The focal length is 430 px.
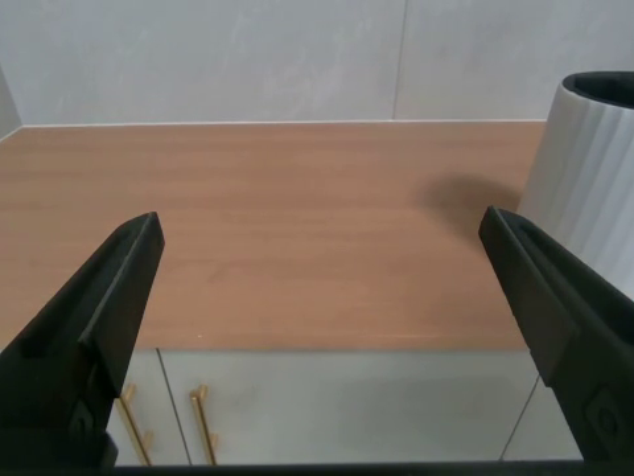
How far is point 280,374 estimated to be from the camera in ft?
1.428

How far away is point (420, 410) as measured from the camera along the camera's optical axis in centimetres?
49.0

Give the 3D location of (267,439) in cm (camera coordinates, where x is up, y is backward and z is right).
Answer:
(-24.6, -52.0, -6.1)

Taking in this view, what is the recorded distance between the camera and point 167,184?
64.9 cm

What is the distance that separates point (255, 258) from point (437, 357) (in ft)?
0.726

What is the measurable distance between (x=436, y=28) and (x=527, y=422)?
67.1 cm

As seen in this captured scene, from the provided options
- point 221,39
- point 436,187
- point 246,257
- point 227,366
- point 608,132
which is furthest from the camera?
point 221,39

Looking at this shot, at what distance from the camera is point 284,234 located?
0.538 m

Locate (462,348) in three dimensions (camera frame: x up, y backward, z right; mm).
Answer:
(-103, -407, 135)

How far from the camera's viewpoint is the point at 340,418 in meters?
0.495

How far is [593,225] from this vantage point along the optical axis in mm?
387

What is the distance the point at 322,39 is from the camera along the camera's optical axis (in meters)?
0.809

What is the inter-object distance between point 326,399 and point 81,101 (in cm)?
76.2

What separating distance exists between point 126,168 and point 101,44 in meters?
0.280

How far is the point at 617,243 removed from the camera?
0.383m

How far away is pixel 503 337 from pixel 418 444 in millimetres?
216

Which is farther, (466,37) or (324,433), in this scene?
(466,37)

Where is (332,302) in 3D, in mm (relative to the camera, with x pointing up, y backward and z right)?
(-65, -438, 15)

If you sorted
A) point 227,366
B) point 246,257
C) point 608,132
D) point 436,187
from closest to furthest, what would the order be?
point 608,132 < point 227,366 < point 246,257 < point 436,187

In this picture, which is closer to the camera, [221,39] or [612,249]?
[612,249]

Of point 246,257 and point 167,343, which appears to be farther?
point 246,257

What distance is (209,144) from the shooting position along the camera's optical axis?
783 mm

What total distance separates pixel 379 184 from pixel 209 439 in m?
0.414
